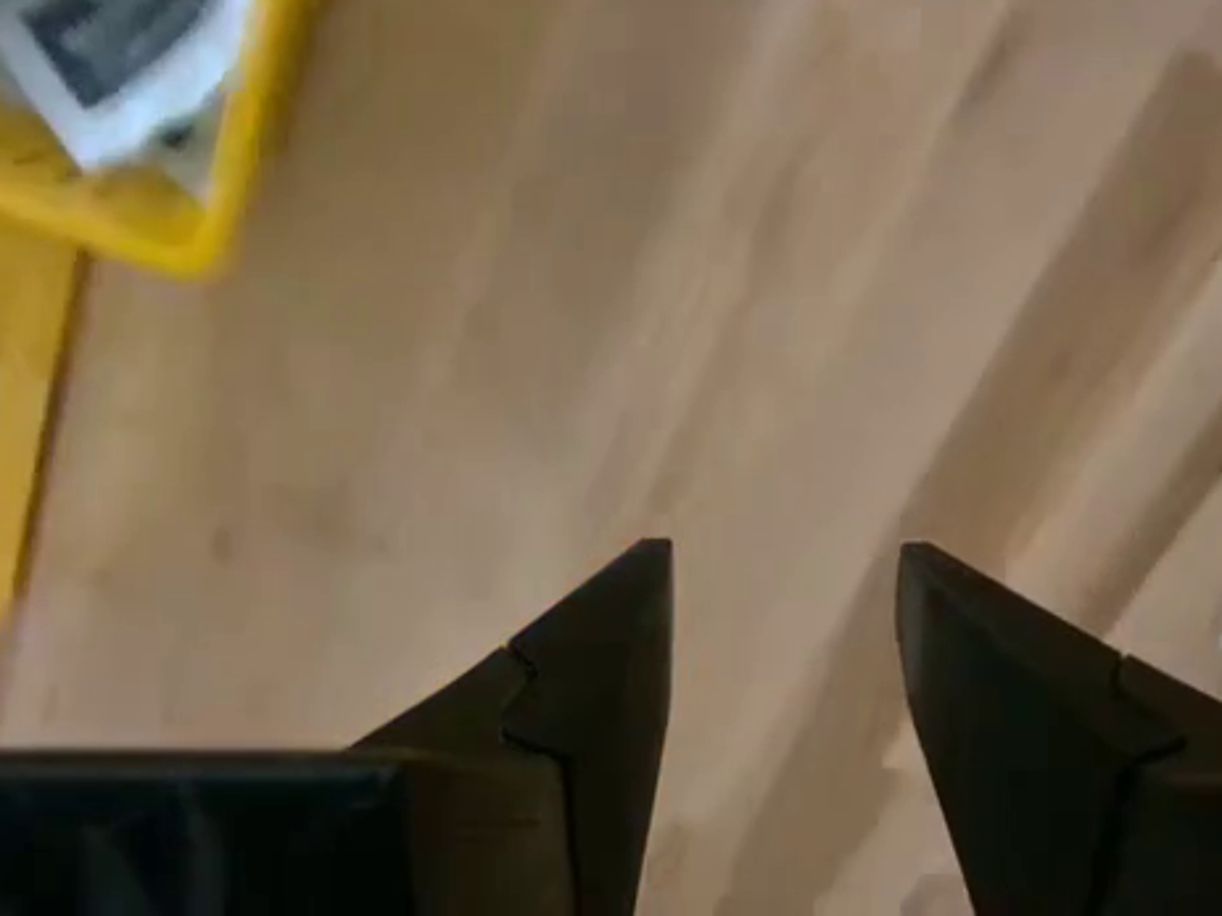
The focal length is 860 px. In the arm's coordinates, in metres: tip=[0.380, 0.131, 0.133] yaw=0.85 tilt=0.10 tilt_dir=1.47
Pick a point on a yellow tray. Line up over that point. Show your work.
Yellow tray: pixel (117, 178)
Where the gripper would land: (718, 385)
Error right in the picture ≈ -0.120 m
Error up in the picture ≈ 0.053 m
Picture right, in the arm's axes = (cos(yaw), sin(yaw)) = (cos(0.85), sin(0.85)) = (0.660, 0.751)
Picture up, in the arm's axes = (-sin(yaw), cos(yaw)) = (-0.751, 0.660)
Move = error right * picture right + error up * picture up = -0.120 * (0.660, 0.751) + 0.053 * (-0.751, 0.660) = (-0.119, -0.055) m
Target = tip + move = (0.380, 0.131) + (-0.119, -0.055) = (0.261, 0.076) m
Length of the move = sqrt((-0.119)^2 + (-0.055)^2) = 0.131 m
Lined up to begin with (within 0.02 m)? 0.131 >= 0.02, so no
